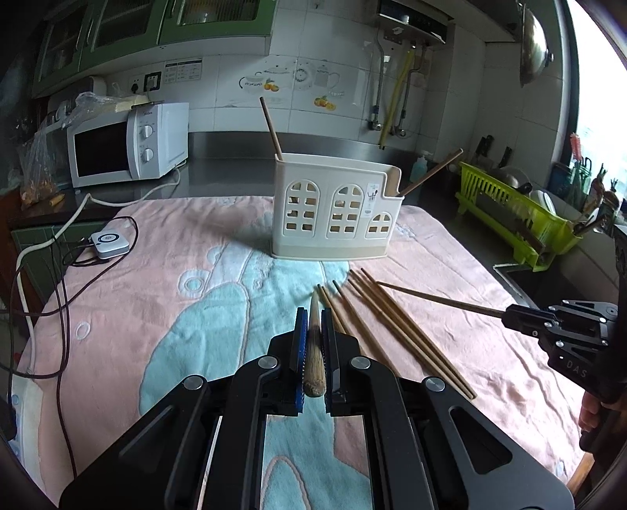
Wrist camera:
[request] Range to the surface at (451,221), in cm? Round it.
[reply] The surface at (451,221) is at a depth of 66 cm.
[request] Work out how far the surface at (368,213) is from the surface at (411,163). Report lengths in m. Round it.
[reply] Straight-line distance, the surface at (368,213) to the surface at (411,163): 0.98 m.
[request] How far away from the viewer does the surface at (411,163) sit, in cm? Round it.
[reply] The surface at (411,163) lies at roughly 112 cm from the camera.
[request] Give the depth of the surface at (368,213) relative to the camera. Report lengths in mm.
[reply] From the lens, the surface at (368,213) is about 339 mm away.
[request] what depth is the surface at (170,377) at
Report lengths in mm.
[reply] The estimated depth of the surface at (170,377) from the camera is 173 mm.
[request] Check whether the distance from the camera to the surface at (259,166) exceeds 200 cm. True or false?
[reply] false
